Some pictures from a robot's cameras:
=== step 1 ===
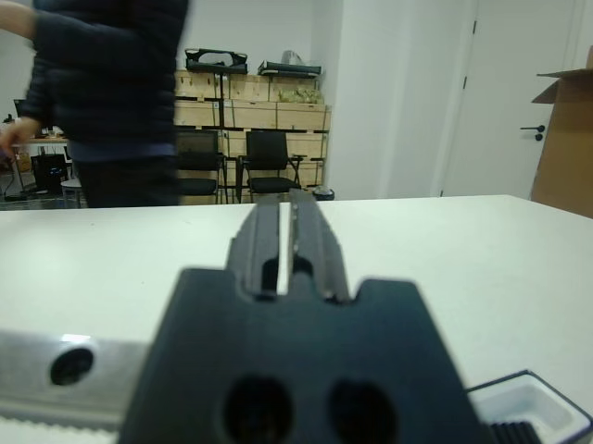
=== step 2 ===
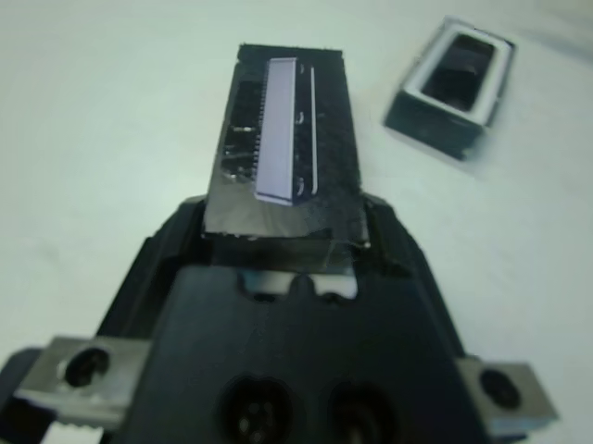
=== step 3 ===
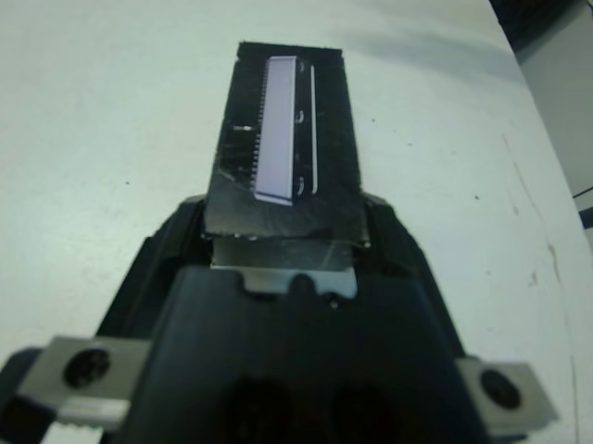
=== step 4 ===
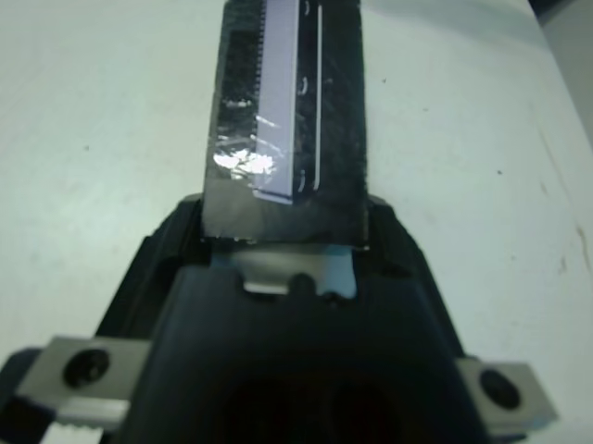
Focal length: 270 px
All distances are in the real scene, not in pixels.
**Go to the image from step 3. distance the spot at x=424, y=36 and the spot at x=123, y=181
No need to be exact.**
around 0.3 meters

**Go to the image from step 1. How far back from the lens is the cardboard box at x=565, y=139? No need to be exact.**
around 1.3 meters

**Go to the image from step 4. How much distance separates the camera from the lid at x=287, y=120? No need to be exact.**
around 0.1 meters

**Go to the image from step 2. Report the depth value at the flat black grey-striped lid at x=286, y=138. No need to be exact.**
around 0.1 meters

